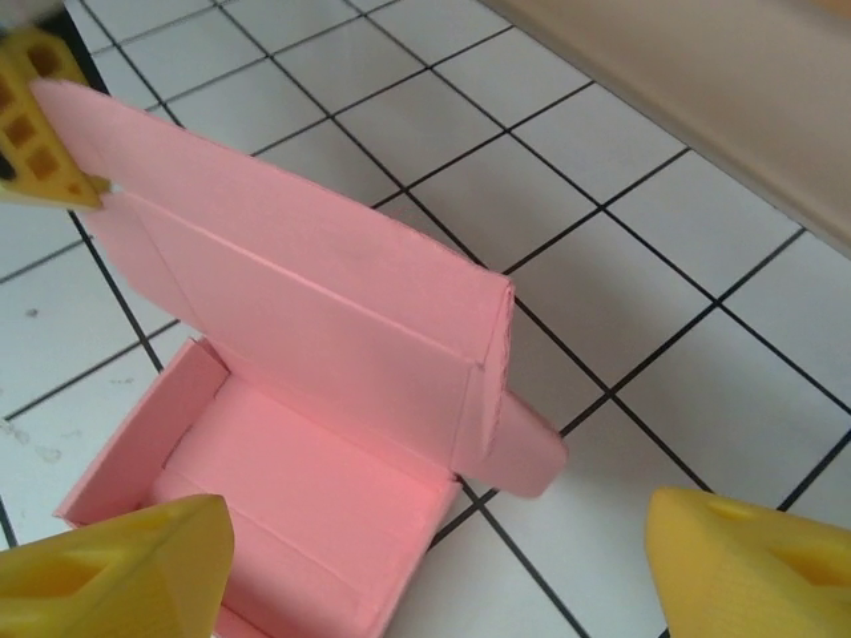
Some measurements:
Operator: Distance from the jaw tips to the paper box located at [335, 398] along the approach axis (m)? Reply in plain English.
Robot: About 0.124 meters along the axis.
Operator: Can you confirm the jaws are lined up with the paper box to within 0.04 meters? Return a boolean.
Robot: false
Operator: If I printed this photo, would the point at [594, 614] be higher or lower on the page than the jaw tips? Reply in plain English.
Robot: The point at [594, 614] is lower in the photo.
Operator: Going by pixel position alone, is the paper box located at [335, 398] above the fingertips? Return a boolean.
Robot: True.
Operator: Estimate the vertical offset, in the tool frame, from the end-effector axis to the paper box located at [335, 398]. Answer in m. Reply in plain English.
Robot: Shift 0.059 meters down.
